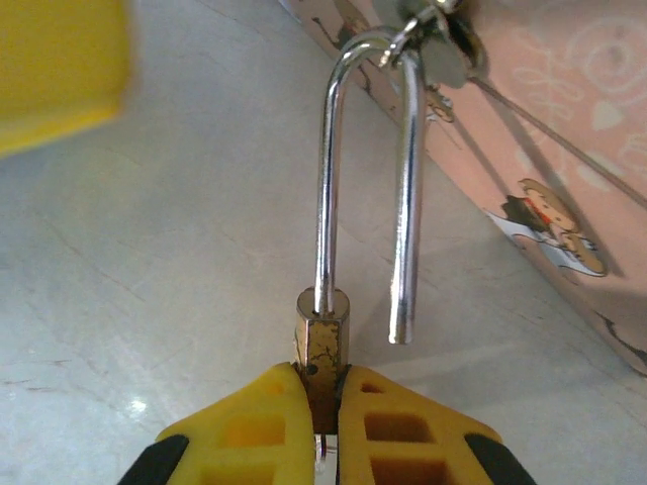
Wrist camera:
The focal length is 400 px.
The surface at (467, 153) further away than the surface at (216, 434)? Reply YES or NO.
Answer:
YES
The surface at (135, 90) further away than the padlock at (321, 327)? Reply YES or NO.
Answer:
YES
The surface at (144, 34) further away than the shackle at (404, 202)? Reply YES or NO.
Answer:
YES
Can you tell how far the surface at (17, 432) is from the camera?
Answer:
around 12.3cm
What's the distance to the surface at (133, 211) from the camera position?
Answer:
around 12.5cm
What is the true 3D distance from the shackle at (404, 202) to the padlock at (321, 327)?
Answer:
around 3.4cm
dist the surface at (467, 153) to the surface at (133, 211)?
Answer:
around 9.9cm
